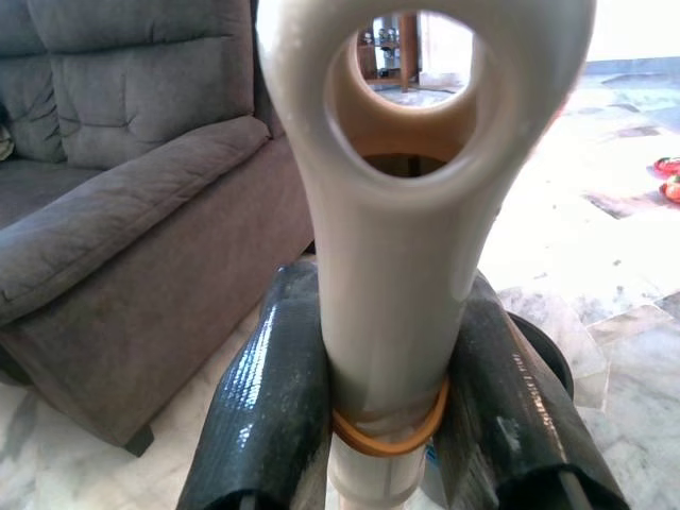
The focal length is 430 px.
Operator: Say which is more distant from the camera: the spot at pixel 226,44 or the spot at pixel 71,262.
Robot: The spot at pixel 226,44.
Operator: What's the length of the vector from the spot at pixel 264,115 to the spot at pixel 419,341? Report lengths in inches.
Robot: 42.1 in.
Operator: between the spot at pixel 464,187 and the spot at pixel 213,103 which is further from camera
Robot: The spot at pixel 213,103.
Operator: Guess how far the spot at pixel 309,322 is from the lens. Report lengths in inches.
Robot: 2.8 in.
